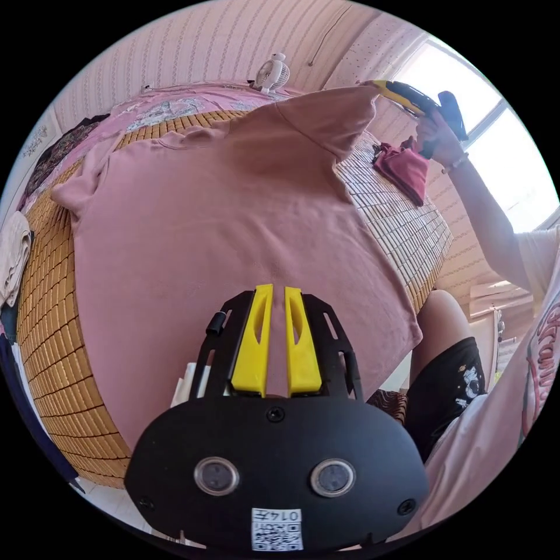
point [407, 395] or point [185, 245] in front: Point [185, 245].
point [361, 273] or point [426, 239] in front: Point [361, 273].
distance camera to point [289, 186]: 28 cm.
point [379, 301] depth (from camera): 26 cm.
